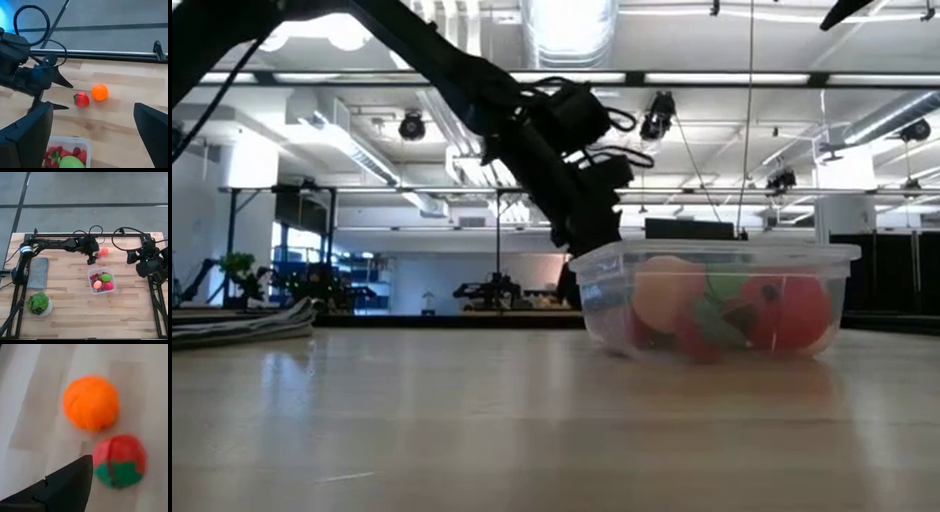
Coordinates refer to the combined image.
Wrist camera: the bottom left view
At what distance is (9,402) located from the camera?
0.236 m

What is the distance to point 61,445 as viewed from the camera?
0.200m

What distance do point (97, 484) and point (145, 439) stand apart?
0.061 m

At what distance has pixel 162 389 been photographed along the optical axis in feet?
0.634

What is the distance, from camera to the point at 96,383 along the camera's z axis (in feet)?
0.578

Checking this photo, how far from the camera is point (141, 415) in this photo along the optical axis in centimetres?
18.9

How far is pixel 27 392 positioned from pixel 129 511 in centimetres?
16.6

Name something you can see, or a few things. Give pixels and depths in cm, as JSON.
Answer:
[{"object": "orange ball", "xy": [91, 403], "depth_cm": 16.8}, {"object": "red-and-green fruit", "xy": [118, 462], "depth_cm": 13.8}]

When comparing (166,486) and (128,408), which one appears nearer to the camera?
(166,486)

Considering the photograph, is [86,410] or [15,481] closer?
[86,410]

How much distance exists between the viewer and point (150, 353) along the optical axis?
8.40 inches

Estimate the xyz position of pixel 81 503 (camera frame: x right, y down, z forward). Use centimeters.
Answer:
(-0.1, 3.5, 9.0)

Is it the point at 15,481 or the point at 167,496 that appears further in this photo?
the point at 15,481

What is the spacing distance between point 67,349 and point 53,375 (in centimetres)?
4.0

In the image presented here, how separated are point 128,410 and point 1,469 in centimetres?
13.6

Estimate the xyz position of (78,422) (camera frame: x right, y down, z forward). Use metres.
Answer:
(-0.004, -0.005, 0.175)

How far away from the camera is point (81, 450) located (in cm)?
19.3

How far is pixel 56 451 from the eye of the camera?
0.199 m
